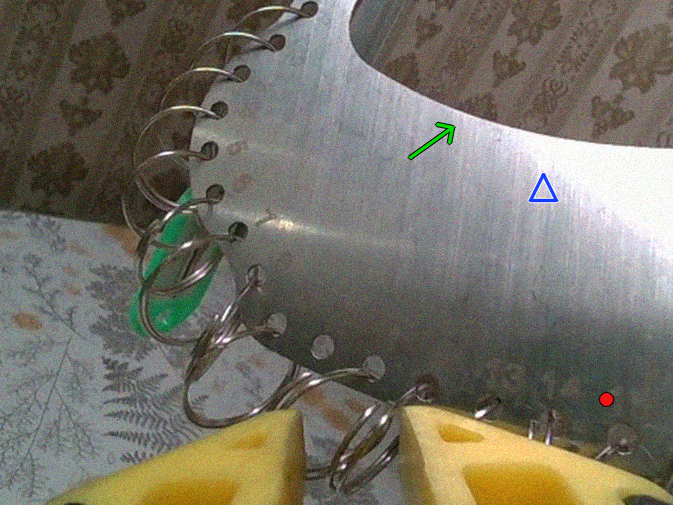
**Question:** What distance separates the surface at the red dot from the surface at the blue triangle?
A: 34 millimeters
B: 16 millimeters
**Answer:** A

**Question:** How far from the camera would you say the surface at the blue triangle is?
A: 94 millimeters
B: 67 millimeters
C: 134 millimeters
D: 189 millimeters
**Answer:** A

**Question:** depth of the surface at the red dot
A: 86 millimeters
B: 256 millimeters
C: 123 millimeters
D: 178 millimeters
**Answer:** A

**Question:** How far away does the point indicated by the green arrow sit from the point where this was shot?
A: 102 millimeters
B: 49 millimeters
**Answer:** A

